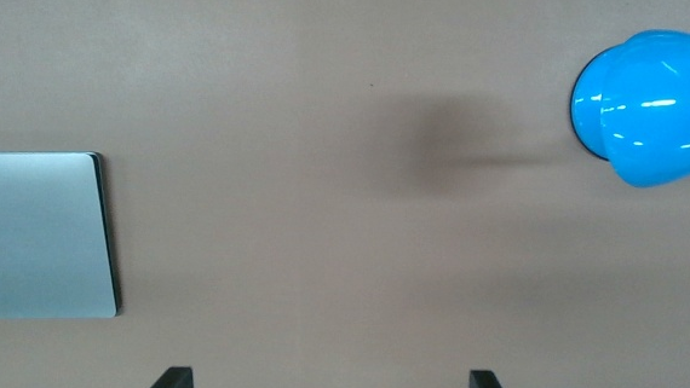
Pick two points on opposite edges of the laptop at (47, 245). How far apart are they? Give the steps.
True size ≈ 21.2 cm
Endpoints: (47, 152), (47, 317)
Apparent size = 317 − 152 = 165 px
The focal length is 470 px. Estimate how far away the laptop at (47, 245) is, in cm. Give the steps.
Distance from the camera = focal length × true size / apparent size = 470 × 21.2 / 165 = 60.4 cm
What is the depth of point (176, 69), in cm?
54.2
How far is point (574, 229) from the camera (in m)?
0.594
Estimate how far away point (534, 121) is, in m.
0.564
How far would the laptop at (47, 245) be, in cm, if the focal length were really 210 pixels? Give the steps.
Distance from the camera = focal length × true size / apparent size = 210 × 21.2 / 165 = 27.0 cm
